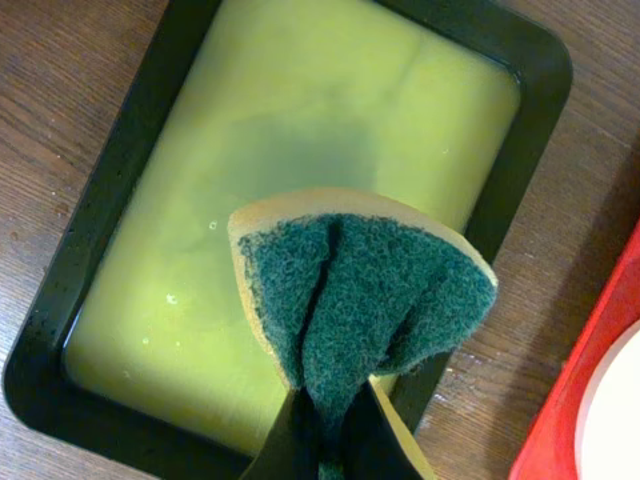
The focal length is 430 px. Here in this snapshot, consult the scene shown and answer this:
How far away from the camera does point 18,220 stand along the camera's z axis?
23.6 cm

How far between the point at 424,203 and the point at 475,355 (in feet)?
0.308

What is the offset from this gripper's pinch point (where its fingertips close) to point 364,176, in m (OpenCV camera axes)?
(0.022, -0.069, 0.145)

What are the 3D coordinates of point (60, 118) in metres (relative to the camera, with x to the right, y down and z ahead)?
(-0.138, -0.065, 0.235)

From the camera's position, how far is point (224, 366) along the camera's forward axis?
240 millimetres

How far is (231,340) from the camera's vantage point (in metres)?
0.239

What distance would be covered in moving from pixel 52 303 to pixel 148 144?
90 millimetres

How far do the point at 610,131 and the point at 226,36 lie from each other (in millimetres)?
228

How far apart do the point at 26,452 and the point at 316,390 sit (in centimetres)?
24.3

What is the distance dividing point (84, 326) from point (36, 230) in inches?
2.28

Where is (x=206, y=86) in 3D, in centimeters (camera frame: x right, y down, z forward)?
(-6.1, -8.3, 23.4)

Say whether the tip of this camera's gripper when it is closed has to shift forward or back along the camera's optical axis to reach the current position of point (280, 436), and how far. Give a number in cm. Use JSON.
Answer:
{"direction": "back", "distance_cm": 2.9}

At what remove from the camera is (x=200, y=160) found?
235 millimetres

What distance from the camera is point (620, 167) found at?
250mm

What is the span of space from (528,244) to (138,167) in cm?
22.1

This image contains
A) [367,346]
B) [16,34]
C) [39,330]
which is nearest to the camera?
[367,346]

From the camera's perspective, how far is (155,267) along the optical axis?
0.773 feet

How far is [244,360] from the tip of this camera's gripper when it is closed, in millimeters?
155

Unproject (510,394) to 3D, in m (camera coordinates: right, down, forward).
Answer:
(0.113, 0.091, 0.251)

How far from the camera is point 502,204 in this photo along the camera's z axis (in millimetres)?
220

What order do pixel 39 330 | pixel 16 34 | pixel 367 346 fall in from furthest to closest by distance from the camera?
pixel 16 34 → pixel 39 330 → pixel 367 346

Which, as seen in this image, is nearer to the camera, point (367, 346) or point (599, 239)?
point (367, 346)

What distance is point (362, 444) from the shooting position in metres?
0.065

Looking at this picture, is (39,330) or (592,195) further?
(592,195)

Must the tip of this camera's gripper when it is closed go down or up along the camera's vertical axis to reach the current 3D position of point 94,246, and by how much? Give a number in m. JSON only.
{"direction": "up", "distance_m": 0.031}

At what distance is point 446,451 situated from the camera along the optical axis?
0.251 meters
